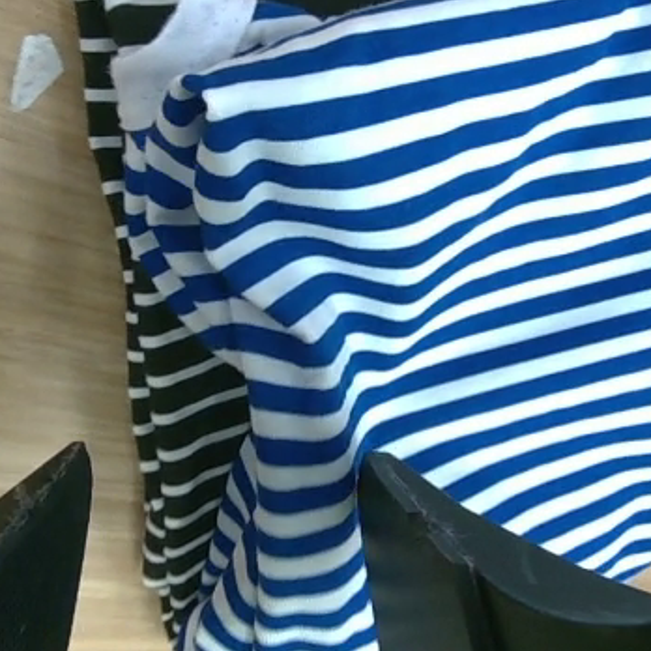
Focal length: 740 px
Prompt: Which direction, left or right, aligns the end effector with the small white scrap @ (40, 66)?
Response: Left for the small white scrap @ (40, 66).

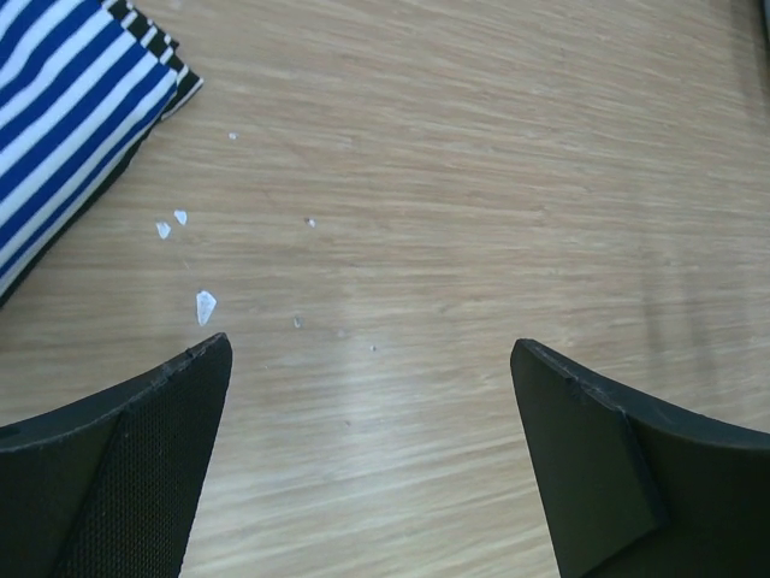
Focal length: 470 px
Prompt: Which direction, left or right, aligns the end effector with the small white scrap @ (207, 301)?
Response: Left for the small white scrap @ (207, 301).

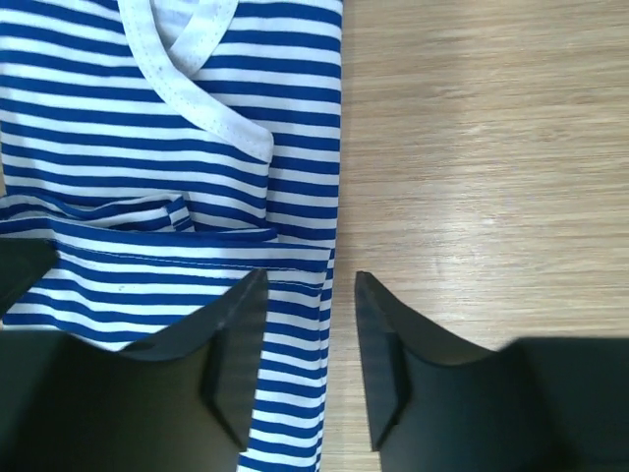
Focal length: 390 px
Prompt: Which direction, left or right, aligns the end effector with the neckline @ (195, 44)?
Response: Left for the neckline @ (195, 44).

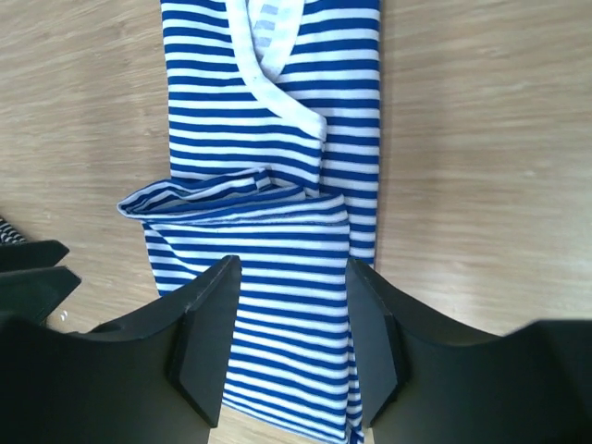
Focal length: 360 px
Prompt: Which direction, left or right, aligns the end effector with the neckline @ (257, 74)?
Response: Left for the neckline @ (257, 74).

